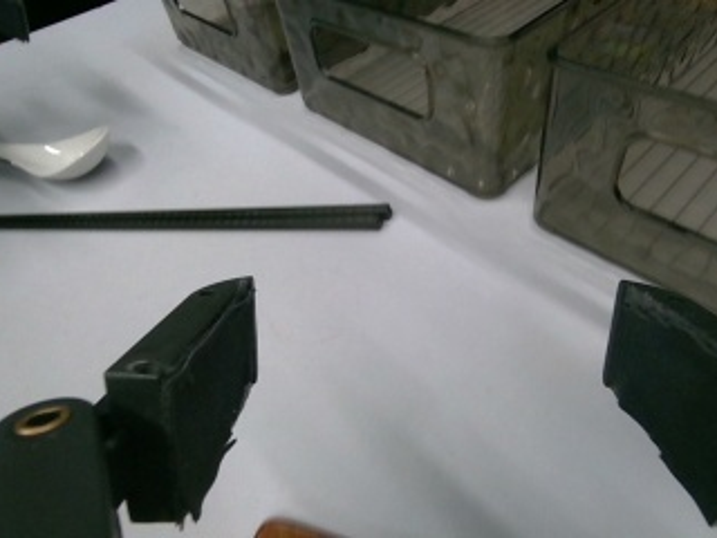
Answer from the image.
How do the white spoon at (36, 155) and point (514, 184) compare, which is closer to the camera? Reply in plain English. Point (514, 184) is nearer.
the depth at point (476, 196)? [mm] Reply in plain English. It's 229 millimeters away.
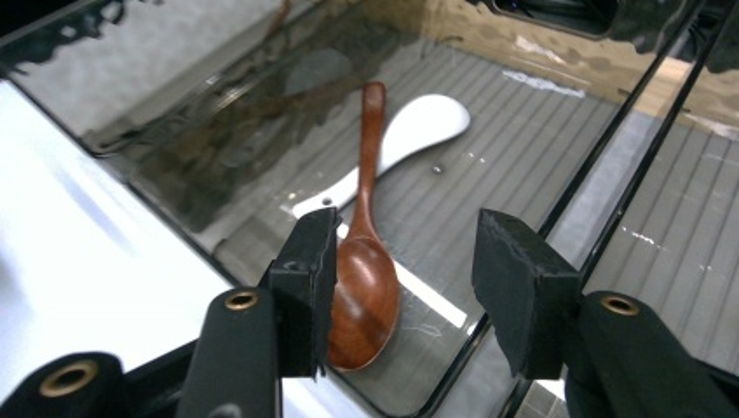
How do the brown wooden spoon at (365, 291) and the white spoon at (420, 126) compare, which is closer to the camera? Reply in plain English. The brown wooden spoon is nearer.
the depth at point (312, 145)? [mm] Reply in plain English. It's 259 millimeters away.
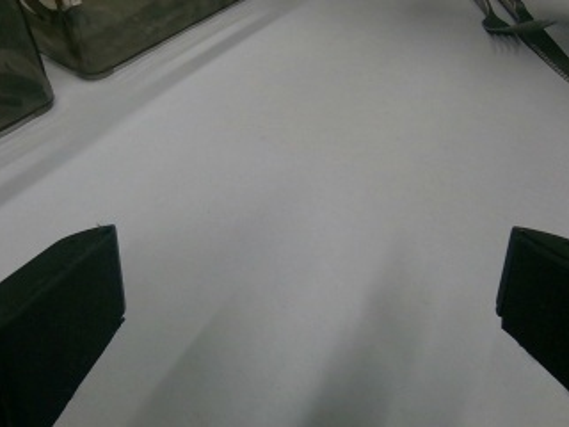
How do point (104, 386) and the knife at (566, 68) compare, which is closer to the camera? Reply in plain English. Point (104, 386) is nearer.
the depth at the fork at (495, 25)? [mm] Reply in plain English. It's 294 millimeters away.
